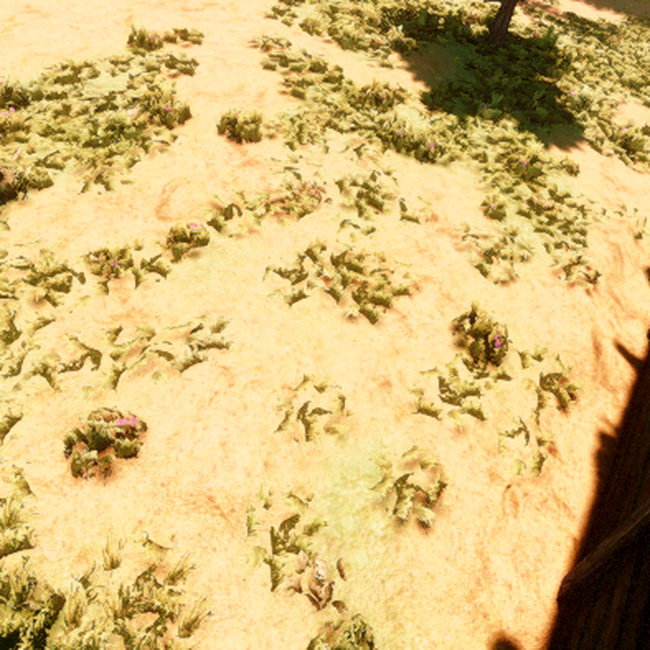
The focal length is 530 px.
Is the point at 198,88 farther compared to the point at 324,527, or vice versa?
the point at 198,88

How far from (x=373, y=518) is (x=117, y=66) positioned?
836 centimetres

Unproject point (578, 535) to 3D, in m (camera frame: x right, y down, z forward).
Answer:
(2.55, 2.06, 5.35)

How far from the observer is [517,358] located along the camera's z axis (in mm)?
6275

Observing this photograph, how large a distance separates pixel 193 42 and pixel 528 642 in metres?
10.5

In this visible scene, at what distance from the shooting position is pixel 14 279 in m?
6.02

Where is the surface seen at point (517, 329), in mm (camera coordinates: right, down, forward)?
(2463, 34, 6550)

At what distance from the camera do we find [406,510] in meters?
4.92

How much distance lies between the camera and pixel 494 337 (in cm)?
609

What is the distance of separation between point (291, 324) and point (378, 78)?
6206 mm

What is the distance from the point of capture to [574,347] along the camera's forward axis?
6538mm

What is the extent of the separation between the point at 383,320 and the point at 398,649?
3.10 metres

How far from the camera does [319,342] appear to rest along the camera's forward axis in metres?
5.93

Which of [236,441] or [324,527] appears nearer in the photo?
[324,527]

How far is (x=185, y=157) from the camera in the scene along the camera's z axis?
7.60 meters

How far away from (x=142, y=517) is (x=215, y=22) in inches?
384

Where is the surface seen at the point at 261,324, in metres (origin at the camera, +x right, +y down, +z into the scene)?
(-0.66, -0.05, 5.97)

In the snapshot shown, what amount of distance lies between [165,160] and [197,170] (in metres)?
0.48

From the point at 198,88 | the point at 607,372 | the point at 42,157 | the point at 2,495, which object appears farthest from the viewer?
the point at 198,88

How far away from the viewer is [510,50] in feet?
36.3

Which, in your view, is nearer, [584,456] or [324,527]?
[324,527]

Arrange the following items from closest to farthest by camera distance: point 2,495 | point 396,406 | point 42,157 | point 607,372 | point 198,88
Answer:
point 2,495 → point 396,406 → point 607,372 → point 42,157 → point 198,88

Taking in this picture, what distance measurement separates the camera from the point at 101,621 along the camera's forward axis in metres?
4.14
